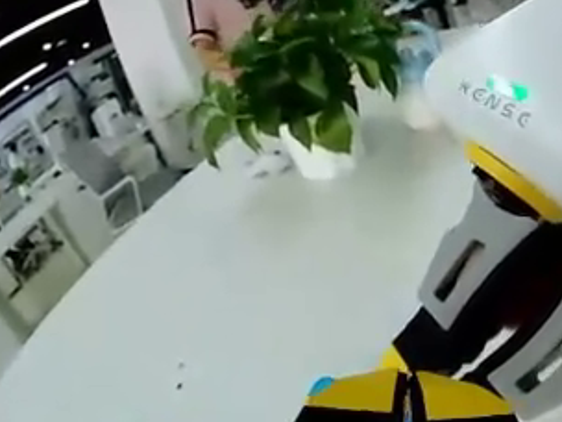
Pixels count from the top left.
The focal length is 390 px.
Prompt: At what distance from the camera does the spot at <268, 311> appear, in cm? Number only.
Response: 49

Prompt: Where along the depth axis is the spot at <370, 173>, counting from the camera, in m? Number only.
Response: 0.66

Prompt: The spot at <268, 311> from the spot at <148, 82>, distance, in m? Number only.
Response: 3.15

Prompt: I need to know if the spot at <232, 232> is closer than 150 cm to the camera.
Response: Yes.

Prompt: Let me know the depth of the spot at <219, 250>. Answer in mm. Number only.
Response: 677

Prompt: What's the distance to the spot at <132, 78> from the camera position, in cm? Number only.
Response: 326

